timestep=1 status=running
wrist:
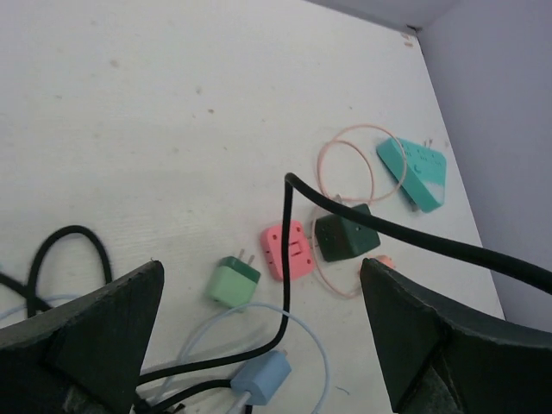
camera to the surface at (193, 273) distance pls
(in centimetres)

33.5 cm or so.

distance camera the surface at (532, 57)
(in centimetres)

Its depth is about 60.8 cm.

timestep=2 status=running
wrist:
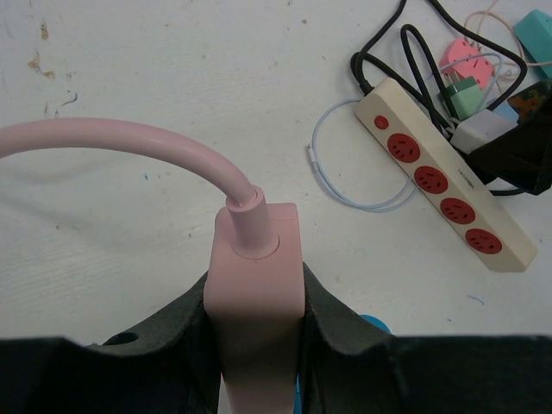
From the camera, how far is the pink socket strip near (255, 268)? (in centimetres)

Estimated at 9.3 cm.

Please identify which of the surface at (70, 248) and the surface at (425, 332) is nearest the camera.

It's the surface at (70, 248).

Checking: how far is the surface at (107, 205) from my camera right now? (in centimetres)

About 27.7 cm.

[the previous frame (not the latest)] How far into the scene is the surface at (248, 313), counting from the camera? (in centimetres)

The surface at (248, 313) sits about 35.6 cm away.

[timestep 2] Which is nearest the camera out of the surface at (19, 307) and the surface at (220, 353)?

Should be the surface at (220, 353).

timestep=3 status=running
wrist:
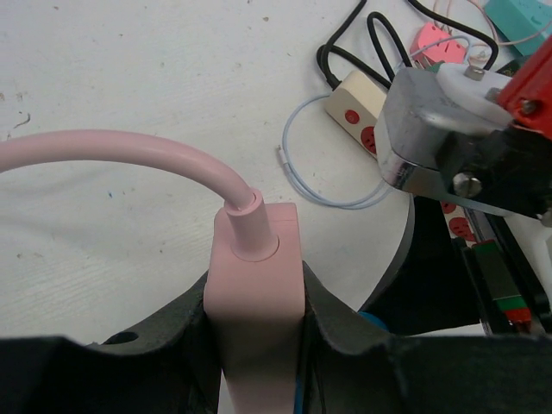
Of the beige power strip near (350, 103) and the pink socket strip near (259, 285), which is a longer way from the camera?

It would be the beige power strip.

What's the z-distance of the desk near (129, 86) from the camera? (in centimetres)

I'd say 30.5 cm.

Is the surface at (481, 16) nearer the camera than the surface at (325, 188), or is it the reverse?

Closer: the surface at (325, 188)

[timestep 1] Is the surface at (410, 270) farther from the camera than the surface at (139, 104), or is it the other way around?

The surface at (410, 270) is farther.

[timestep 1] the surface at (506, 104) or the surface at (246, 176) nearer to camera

Going with the surface at (246, 176).

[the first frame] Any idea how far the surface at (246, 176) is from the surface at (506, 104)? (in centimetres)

56.8 cm

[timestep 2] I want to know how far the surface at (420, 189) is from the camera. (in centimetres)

Estimated at 37.1 cm.

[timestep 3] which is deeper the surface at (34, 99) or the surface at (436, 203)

Farther: the surface at (34, 99)

